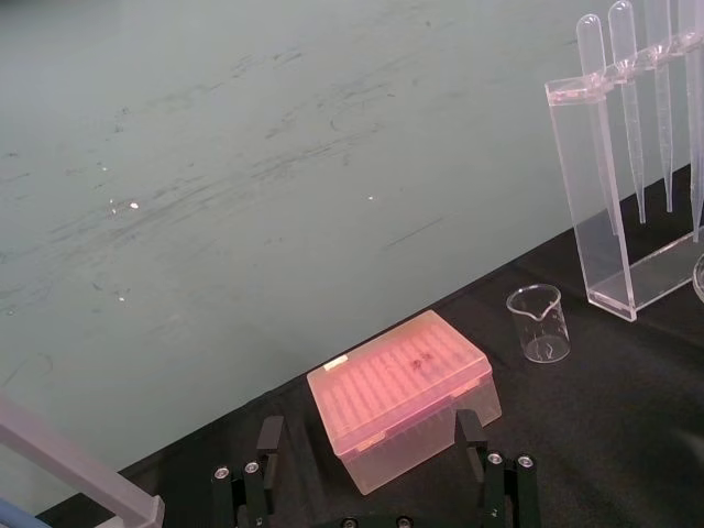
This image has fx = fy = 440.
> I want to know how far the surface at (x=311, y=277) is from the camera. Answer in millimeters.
Approximately 693 mm
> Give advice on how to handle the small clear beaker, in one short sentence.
Grip it gently by its sides and keep it upright, since it may be fragile.
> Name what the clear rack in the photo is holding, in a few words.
Clear plastic droppers
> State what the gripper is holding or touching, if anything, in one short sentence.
The gripper doesn't appear to be holding anything, though its open fingers are near the pink box.
